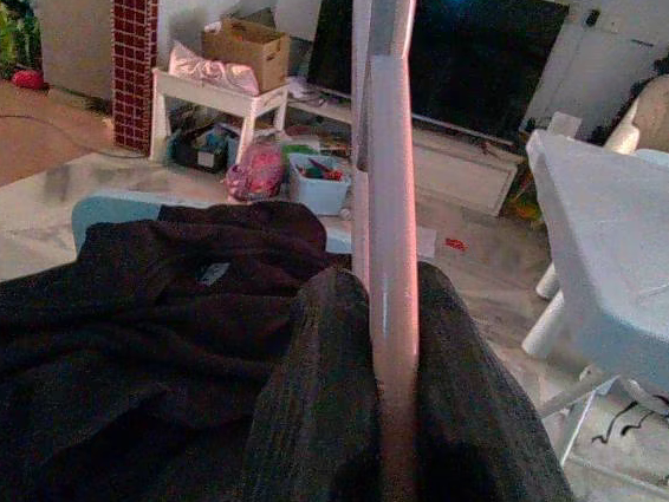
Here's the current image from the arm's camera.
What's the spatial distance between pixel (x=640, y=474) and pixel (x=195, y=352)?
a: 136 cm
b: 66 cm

a

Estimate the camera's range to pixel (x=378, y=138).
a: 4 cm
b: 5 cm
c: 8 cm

c

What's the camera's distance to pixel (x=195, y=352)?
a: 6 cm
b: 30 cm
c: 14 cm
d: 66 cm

b

